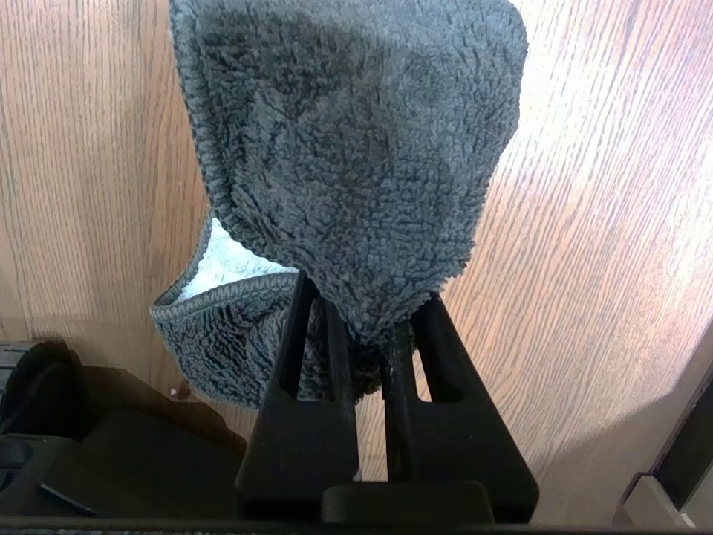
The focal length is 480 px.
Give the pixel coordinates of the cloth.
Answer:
(348, 148)

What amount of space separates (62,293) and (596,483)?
2.218 feet

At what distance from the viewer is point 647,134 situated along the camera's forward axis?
0.450 metres

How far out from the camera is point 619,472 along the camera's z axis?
2.015 ft

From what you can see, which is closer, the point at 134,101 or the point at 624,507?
the point at 134,101

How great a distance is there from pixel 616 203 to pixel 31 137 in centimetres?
55.9

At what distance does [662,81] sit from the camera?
43.1 centimetres

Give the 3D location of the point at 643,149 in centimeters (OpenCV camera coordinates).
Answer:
(26.1, -10.8, 45.5)

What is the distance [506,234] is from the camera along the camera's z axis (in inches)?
19.06

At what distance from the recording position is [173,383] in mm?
537

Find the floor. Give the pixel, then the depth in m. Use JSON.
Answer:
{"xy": [586, 260], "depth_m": 0.500}

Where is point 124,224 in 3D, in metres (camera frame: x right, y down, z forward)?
(-0.233, -0.044, 0.458)

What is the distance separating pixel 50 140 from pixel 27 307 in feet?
0.627

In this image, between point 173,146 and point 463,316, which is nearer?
point 173,146

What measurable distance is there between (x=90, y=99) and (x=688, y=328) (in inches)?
25.30

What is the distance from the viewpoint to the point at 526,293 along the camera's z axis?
513 millimetres

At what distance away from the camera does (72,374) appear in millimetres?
507

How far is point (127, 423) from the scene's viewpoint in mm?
487

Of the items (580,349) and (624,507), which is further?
(624,507)
